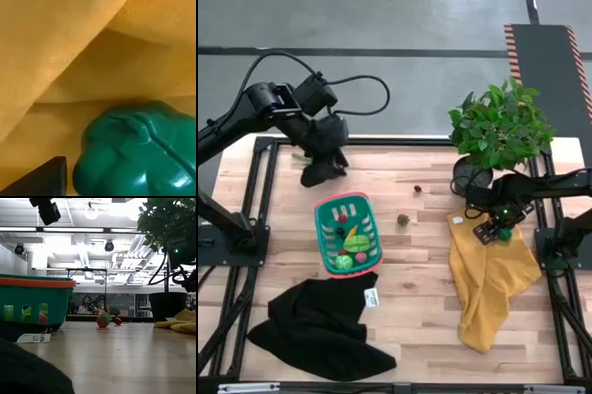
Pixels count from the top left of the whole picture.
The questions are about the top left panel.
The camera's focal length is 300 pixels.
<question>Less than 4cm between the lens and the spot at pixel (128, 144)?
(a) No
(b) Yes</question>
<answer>a</answer>
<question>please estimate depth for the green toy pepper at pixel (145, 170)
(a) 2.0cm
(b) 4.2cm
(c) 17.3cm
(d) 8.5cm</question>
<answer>d</answer>
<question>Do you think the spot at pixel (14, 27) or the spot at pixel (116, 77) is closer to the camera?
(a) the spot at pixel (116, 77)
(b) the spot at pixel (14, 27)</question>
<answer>b</answer>
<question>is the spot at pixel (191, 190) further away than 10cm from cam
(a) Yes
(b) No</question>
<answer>b</answer>
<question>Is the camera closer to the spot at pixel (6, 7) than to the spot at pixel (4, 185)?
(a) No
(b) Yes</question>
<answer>b</answer>
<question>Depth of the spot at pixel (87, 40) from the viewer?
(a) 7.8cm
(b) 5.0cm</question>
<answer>a</answer>
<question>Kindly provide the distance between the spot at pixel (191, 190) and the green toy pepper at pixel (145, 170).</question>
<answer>1.5cm</answer>
